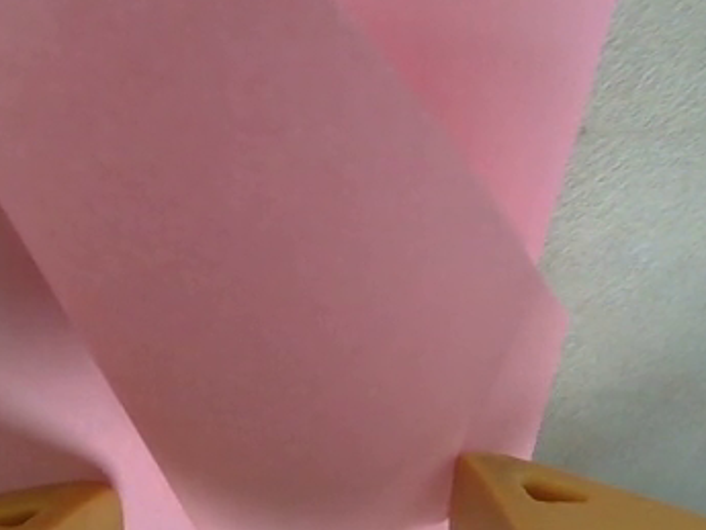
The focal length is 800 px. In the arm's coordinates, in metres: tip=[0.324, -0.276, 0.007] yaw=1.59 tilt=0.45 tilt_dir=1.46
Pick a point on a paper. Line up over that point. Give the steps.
Paper: at (226, 125)
Where the gripper would land: (264, 492)
Error right in the picture ≈ -0.003 m
Error up in the picture ≈ 0.047 m
Picture right, in the arm's axes = (cos(yaw), sin(yaw)) = (cos(1.59), sin(1.59)) = (-0.019, 1.000)
Picture up, in the arm's axes = (-sin(yaw), cos(yaw)) = (-1.000, -0.019)
Move = error right × picture right + error up × picture up = -0.003 × (-0.019, 1.000) + 0.047 × (-1.000, -0.019) = (-0.047, -0.004) m
New position = tip + move = (0.324, -0.276) + (-0.047, -0.004) = (0.277, -0.280) m
Length of the move = √((-0.047)² + (-0.004)²) = 0.047 m
Lined up before moving (within 0.02 m)? 0.047 ≥ 0.02, so no
